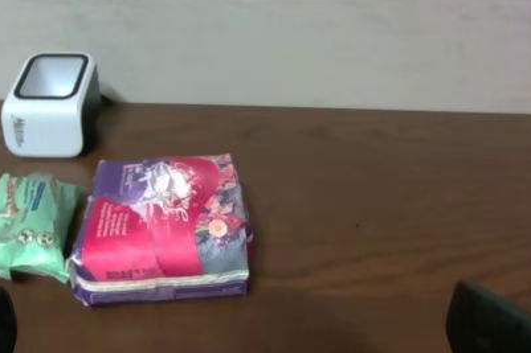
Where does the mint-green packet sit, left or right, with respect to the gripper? Left, no doubt.
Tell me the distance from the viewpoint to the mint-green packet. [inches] 12.3 inches from the camera.
